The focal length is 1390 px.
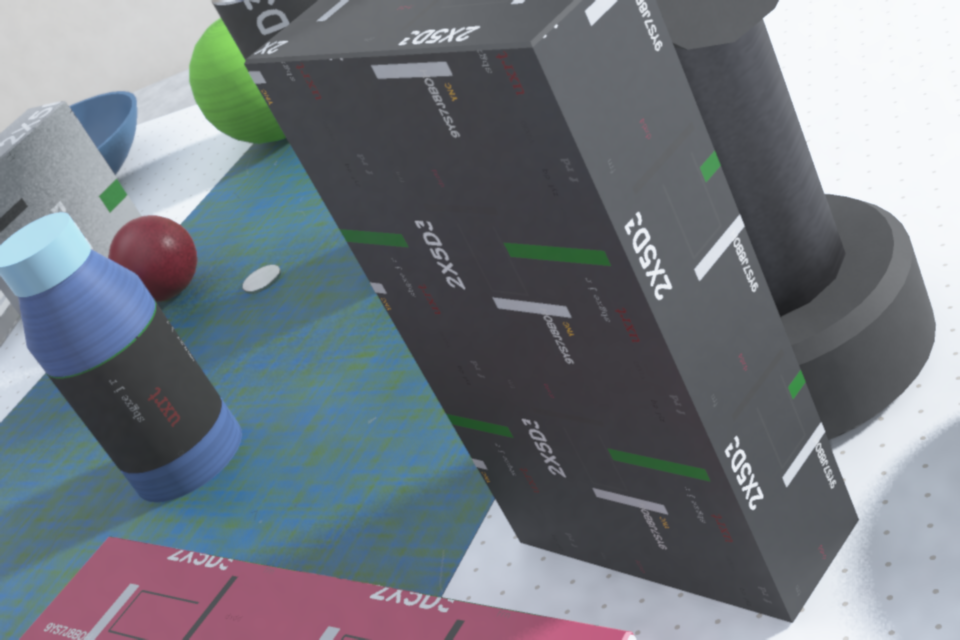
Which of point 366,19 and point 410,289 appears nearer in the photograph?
point 366,19

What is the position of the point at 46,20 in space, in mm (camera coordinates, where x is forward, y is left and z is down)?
(3836, 1196, -826)

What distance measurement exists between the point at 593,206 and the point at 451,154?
0.119 feet

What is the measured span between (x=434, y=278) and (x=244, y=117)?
0.402 meters

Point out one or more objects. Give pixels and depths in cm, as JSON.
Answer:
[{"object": "box", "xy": [570, 281], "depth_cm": 30.0}, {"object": "bottle", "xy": [117, 361], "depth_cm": 47.5}]

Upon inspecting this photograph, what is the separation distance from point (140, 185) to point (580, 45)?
22.02 inches

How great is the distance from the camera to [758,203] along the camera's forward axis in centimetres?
36.1

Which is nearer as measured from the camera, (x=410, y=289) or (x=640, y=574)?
(x=410, y=289)

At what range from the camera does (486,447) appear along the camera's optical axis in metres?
0.377

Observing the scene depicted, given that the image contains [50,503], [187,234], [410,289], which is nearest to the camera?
[410,289]

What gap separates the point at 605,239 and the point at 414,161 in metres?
0.050

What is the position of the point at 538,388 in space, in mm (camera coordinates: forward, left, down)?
(339, -14, 17)

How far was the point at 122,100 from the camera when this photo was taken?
83.0 cm

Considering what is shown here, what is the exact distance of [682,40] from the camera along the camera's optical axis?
319mm

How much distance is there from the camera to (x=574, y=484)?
36.0cm

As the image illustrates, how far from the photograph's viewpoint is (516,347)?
1.090 feet

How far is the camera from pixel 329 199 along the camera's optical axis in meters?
0.340

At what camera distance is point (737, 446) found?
1.034 ft
